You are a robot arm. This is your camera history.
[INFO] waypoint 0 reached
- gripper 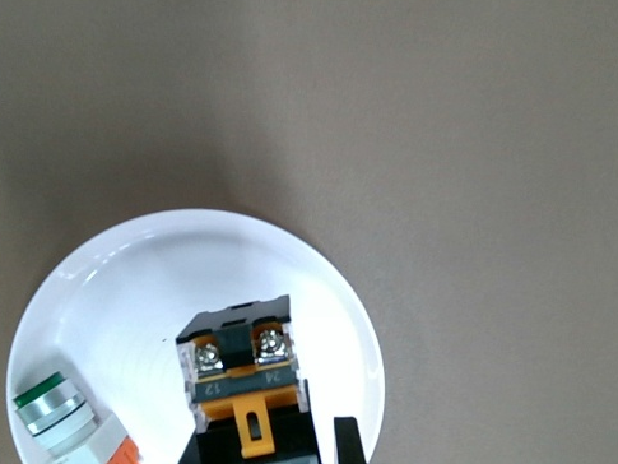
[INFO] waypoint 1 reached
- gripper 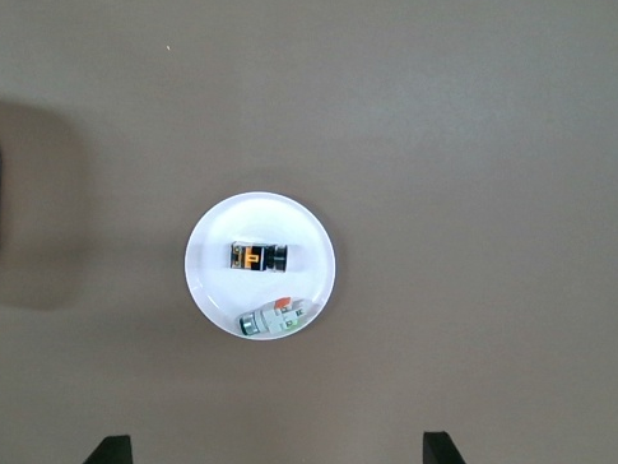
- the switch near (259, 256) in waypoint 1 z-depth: 58.7 centimeters
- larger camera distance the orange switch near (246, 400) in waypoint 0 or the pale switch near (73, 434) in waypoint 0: the pale switch
